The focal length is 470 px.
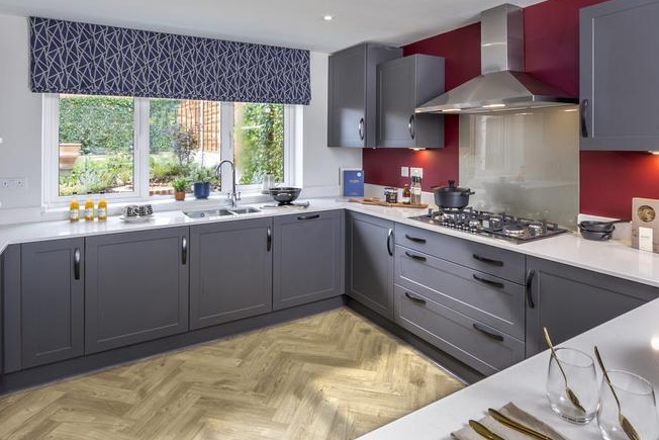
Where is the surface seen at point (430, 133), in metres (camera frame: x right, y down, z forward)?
(0.83, -0.72, 3.81)

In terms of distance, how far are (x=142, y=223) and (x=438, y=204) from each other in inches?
83.5

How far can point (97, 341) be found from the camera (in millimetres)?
3027

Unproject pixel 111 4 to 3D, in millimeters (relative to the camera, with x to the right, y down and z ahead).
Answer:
(-1413, -1400, 3003)

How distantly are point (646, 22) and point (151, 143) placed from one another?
11.3 feet

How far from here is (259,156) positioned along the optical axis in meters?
4.46

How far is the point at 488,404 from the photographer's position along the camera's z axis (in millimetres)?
1007

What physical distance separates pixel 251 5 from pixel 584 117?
2.15m

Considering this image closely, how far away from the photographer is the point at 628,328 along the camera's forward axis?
4.66 feet

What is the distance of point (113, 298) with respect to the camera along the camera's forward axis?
307 cm

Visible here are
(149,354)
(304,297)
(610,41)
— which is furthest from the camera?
(304,297)

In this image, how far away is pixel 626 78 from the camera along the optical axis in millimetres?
2267

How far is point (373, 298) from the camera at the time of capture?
3775 mm

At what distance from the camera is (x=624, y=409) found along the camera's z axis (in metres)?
0.84

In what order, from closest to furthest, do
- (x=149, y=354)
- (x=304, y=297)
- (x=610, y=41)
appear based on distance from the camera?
(x=610, y=41)
(x=149, y=354)
(x=304, y=297)

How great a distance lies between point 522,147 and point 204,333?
2650 millimetres

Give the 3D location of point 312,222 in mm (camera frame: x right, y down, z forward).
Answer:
(-138, 13, 3898)

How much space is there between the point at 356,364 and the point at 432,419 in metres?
2.26

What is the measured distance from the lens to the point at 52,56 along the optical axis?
3286 millimetres

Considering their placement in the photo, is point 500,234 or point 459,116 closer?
point 500,234

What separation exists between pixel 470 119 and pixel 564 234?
3.98ft

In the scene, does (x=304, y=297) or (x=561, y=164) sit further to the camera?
(x=304, y=297)

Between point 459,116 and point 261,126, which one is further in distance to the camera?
point 261,126
